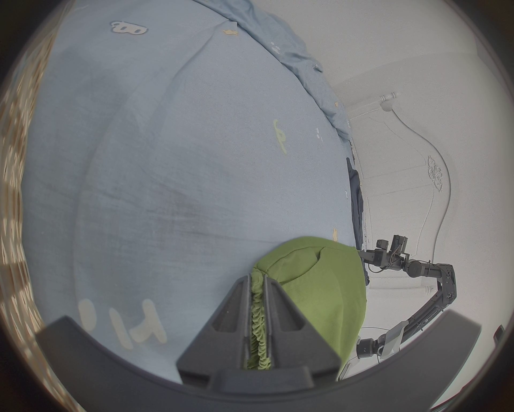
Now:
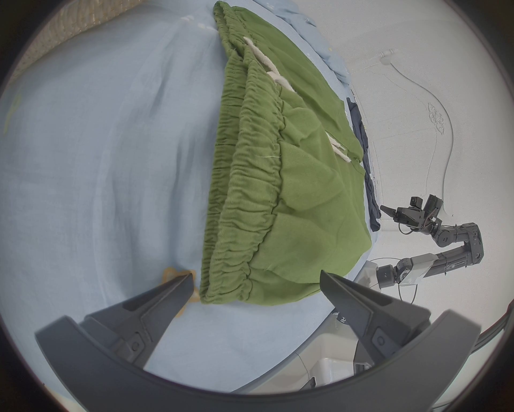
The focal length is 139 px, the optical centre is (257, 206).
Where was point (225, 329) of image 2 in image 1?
out of view
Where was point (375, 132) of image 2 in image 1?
[371, 188]
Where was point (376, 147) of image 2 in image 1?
[370, 204]
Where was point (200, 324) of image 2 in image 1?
out of view
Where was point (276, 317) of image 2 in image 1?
out of view
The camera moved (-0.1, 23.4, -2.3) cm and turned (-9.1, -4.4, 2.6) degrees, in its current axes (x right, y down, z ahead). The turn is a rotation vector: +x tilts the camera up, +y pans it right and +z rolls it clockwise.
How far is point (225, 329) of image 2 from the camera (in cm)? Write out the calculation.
Match in image 1: out of view, so can't triangulate
Depth by eye ≈ 8.4 cm
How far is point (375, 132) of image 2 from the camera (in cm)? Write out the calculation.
Match in image 1: (371, 188)
Lens distortion: too large to triangulate
Depth by eye ≈ 70.3 cm
